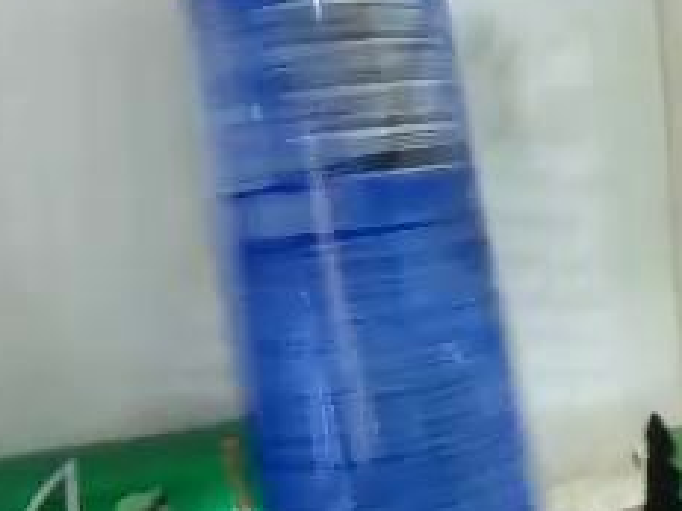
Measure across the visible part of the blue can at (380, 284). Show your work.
Real size ≈ 5.2 cm
Opposite edges: (231, 311), (490, 266)
Apparent size = √((490 - 231)² + (311 - 266)²) = 263 px
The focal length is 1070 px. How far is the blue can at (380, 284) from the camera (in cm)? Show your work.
Distance = focal length · real size / apparent size = 1070 · 5.2 / 263 = 21.2 cm
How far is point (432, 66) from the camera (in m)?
0.209
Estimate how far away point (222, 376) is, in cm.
25.9
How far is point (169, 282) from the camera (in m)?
0.247
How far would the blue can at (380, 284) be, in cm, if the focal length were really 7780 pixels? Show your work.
Distance = focal length · real size / apparent size = 7780 · 5.2 / 263 = 153.8 cm
